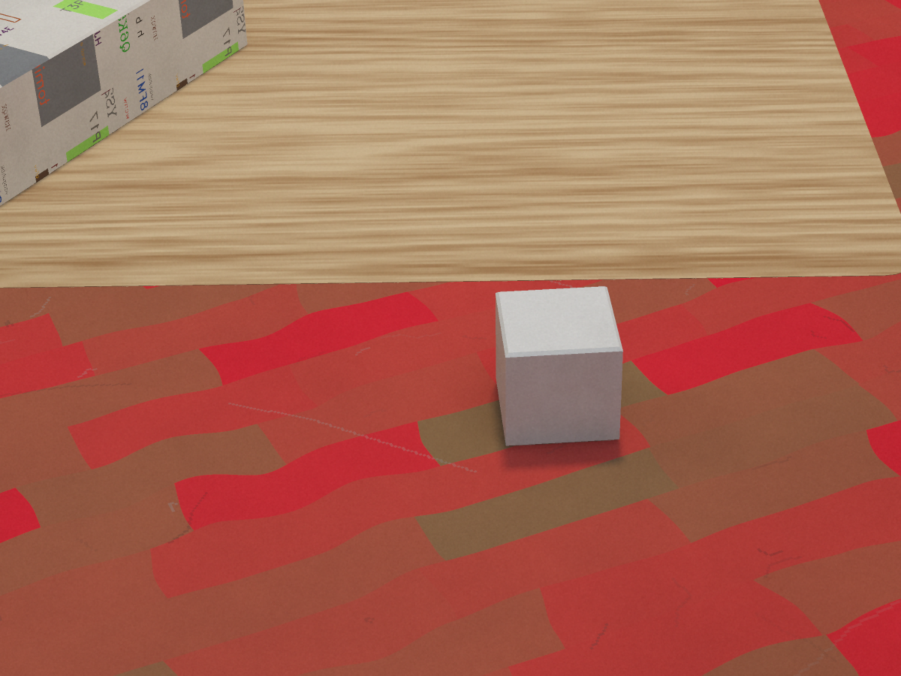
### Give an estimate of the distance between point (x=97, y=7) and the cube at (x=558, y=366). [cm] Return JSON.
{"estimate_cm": 22.8}

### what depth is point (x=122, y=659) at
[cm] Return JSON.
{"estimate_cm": 39.1}

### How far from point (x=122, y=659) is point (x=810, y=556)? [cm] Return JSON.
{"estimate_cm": 15.5}

